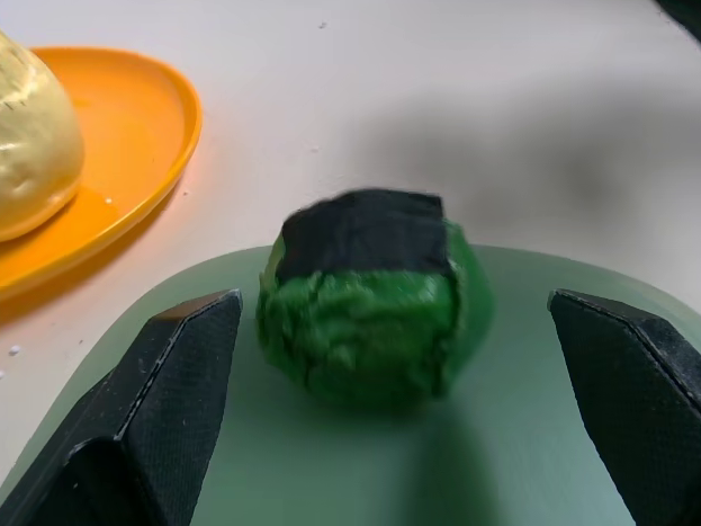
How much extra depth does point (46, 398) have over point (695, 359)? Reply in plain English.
66 mm.
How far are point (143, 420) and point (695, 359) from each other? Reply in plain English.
About 80 mm, straight-line.
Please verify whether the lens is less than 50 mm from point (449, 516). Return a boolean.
False
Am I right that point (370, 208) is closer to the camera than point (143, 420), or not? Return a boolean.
False
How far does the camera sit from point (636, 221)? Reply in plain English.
The depth is 173 mm.
